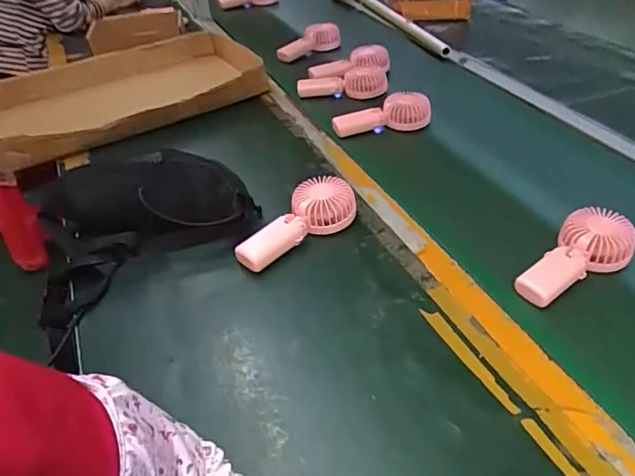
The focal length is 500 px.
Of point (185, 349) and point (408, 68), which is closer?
point (185, 349)

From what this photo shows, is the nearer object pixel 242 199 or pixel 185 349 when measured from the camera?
pixel 185 349

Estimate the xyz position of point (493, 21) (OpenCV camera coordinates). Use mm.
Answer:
(470, -580, 1295)

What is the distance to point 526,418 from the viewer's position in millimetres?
450

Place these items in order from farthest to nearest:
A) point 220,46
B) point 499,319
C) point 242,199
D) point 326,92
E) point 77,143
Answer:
point 220,46, point 326,92, point 77,143, point 242,199, point 499,319

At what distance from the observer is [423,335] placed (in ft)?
1.76

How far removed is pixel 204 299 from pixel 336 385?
215 millimetres

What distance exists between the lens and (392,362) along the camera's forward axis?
20.41 inches

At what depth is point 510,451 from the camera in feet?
1.40

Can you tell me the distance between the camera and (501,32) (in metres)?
1.28

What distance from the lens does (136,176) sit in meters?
0.69

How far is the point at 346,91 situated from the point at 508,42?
55.1 cm

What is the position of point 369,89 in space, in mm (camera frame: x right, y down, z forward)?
(102, -291, 964)

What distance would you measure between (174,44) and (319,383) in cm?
83.0

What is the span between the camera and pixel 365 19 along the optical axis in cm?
114.2

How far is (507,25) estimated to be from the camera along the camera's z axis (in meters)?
1.25

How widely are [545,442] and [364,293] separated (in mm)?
244

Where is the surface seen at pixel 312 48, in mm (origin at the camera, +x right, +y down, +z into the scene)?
(-11, -434, 1140)

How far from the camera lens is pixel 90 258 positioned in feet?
2.05

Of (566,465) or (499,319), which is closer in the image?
(566,465)

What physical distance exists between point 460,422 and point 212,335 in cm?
29.2

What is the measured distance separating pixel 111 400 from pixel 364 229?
43.4 cm

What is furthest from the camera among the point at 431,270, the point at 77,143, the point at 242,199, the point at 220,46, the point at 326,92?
the point at 220,46
